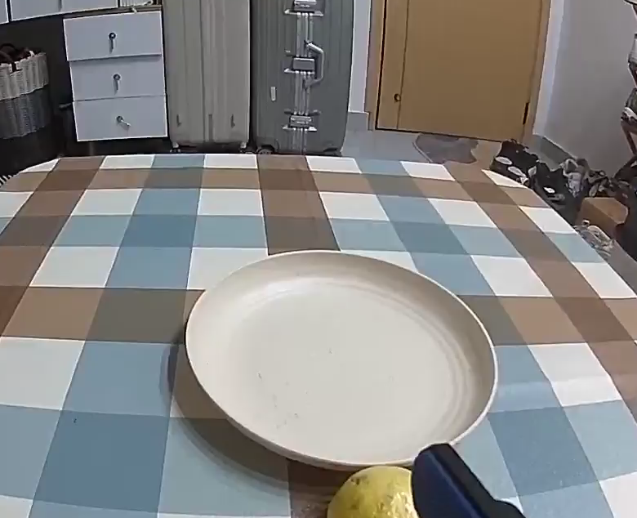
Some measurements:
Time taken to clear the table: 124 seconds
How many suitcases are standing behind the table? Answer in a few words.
Two suitcases

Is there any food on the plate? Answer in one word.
No

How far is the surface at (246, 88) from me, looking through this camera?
Roughly 169.5 cm from the viewpoint.

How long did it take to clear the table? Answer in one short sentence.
It took 124 seconds to clear the table.

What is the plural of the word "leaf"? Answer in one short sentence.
The plural of "leaf" is "leaves".

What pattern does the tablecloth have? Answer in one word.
Checked

